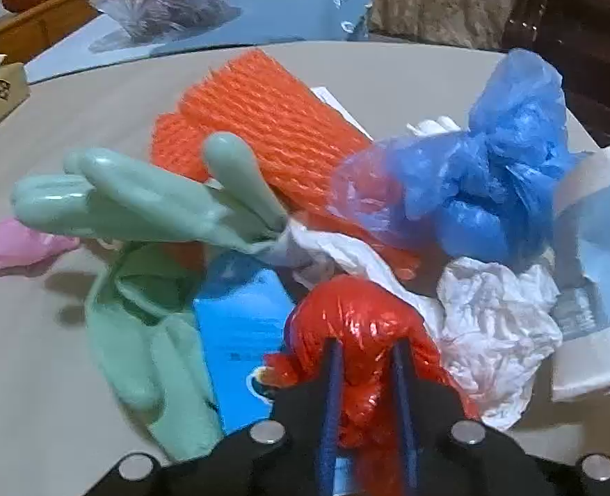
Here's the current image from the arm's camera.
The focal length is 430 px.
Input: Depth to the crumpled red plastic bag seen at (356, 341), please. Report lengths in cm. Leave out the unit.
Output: 11.6
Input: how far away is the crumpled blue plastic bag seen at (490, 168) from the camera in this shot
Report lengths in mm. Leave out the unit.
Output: 130
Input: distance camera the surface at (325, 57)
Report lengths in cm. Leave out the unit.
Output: 42.7
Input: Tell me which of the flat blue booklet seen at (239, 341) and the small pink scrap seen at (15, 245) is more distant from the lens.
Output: small pink scrap
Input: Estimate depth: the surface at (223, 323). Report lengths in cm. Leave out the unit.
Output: 16.5
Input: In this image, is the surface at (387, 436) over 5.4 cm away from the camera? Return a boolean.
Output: True
